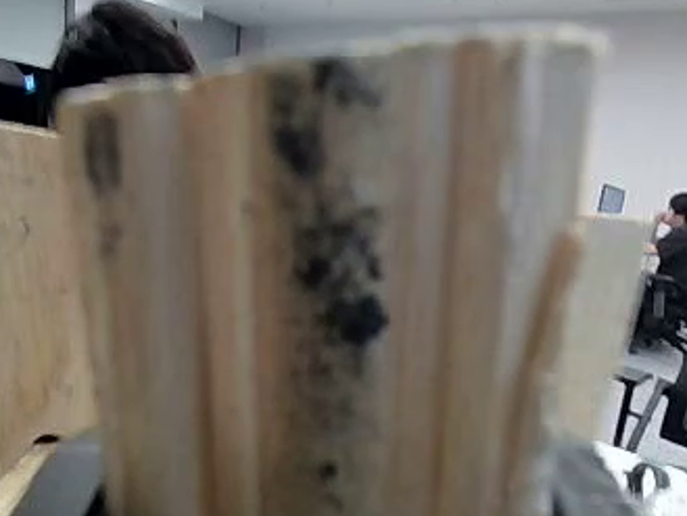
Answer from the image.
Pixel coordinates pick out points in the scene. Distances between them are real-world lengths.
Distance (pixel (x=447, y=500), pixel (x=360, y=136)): 3.3 cm
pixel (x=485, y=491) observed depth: 5.7 cm
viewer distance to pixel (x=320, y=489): 5.6 cm
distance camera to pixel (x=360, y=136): 5.3 cm
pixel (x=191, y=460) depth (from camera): 5.7 cm
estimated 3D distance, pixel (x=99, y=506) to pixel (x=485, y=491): 3.8 cm
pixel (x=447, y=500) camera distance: 5.7 cm
